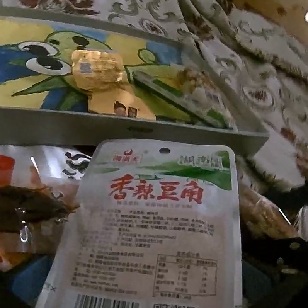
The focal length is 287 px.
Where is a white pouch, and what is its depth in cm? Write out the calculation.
Location: (156, 234)
Edges: (64, 234), (239, 240)
Apparent span = sqrt((239 - 64)^2 + (240 - 234)^2) = 175 px
Real span ≈ 9.2 cm
Distance from the camera = focal length * real span / apparent span = 287 * 9.2 / 175 = 15.1 cm
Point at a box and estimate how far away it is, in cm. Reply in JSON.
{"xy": [59, 128], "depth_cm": 20.4}
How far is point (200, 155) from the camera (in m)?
0.184
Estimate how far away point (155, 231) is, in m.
0.147
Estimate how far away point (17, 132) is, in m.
0.191
